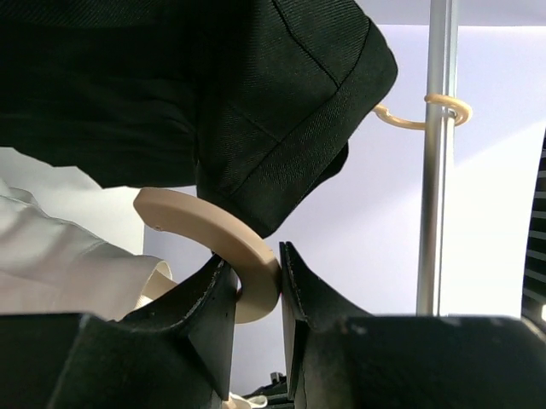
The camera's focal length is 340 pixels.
For the point at (477, 262) versus the point at (375, 60), the deeper object is the point at (477, 262).
The Euclidean distance from the point at (403, 66) to the point at (467, 192) measures 34.6 cm.
In this image, the depth of the point at (461, 186) is roughly 81.6 cm.
